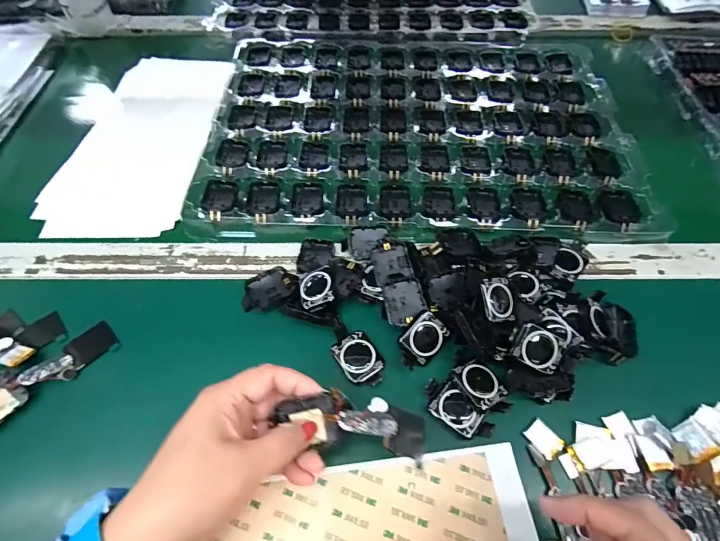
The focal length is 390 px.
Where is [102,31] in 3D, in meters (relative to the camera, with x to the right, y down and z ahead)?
(-0.389, -0.359, 0.591)

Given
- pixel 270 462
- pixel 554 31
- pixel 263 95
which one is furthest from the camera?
pixel 554 31

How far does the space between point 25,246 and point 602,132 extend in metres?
0.640

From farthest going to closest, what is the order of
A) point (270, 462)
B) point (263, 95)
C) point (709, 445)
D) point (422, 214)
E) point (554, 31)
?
point (554, 31) > point (263, 95) > point (422, 214) > point (709, 445) > point (270, 462)

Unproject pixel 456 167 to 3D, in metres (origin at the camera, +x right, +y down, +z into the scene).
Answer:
(0.108, -0.115, 0.439)

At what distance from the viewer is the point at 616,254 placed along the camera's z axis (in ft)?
1.264

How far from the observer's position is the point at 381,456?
28.9cm

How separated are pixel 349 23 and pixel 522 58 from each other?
0.843ft

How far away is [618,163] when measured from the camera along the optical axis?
1.442ft

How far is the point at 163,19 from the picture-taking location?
609mm

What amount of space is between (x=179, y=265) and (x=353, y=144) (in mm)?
232

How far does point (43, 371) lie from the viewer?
312mm

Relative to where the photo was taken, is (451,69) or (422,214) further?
(451,69)

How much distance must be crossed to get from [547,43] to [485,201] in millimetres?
333

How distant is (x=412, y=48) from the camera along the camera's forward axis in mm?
561

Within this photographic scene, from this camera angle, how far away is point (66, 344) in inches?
13.18

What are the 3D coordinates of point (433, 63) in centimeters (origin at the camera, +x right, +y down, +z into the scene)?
(10.2, -28.7, 54.4)

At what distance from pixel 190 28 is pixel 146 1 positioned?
0.351 feet

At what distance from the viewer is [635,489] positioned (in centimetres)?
27.5

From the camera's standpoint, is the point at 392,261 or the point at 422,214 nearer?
the point at 392,261

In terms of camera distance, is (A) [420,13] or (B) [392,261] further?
(A) [420,13]

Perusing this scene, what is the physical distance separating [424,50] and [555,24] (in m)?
0.228

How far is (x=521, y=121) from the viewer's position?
483 mm
